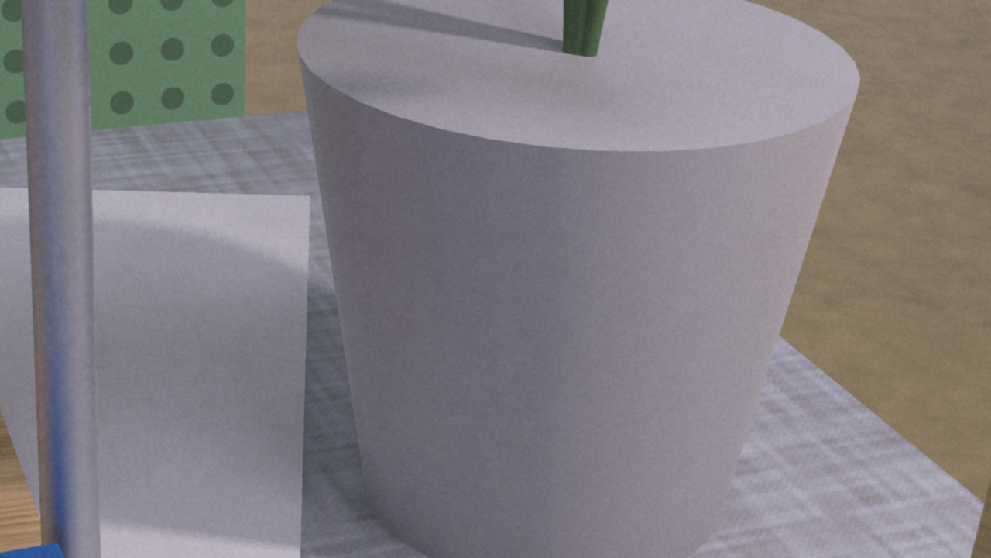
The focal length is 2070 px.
lens-to-spot at [175, 527] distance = 0.439 meters.
the spot at [757, 404] camera depth = 0.510 meters.
the spot at [378, 501]-to-spot at [793, 314] depth gap = 2.111 meters.
distance from camera to the spot at [519, 77] = 0.406 meters.
